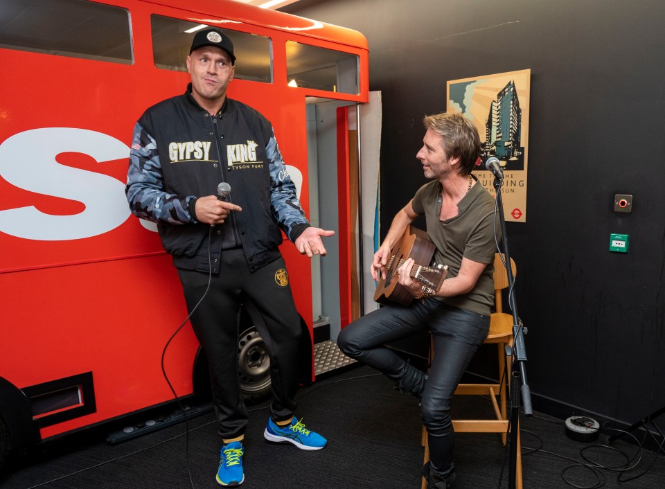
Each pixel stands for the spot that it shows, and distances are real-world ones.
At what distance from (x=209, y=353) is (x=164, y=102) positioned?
1.07 m

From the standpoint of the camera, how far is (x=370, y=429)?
261 cm

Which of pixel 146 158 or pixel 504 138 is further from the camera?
pixel 504 138

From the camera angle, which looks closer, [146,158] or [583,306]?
[146,158]

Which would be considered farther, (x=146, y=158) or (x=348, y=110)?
(x=348, y=110)

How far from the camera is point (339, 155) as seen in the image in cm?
329

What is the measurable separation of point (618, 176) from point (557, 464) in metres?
1.34

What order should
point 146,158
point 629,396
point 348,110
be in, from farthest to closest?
point 348,110, point 629,396, point 146,158

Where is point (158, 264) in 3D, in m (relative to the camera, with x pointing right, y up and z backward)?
(-0.82, -0.10, -2.41)

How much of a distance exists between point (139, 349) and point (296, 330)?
76 cm

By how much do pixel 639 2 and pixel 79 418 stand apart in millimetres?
3047

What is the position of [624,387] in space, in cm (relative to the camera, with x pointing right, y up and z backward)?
(141, -69, -246)

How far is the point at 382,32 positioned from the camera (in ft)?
11.0

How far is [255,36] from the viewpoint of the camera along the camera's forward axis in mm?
2551

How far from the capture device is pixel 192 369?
2590mm

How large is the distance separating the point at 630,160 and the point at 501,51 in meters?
0.88

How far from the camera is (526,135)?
8.62ft

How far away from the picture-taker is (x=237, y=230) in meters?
2.14

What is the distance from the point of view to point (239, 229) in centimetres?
214

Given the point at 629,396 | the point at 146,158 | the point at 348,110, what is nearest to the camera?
the point at 146,158

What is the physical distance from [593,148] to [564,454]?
4.72 ft

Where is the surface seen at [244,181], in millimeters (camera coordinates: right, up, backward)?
(-374, 266, -2162)

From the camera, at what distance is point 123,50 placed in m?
2.20
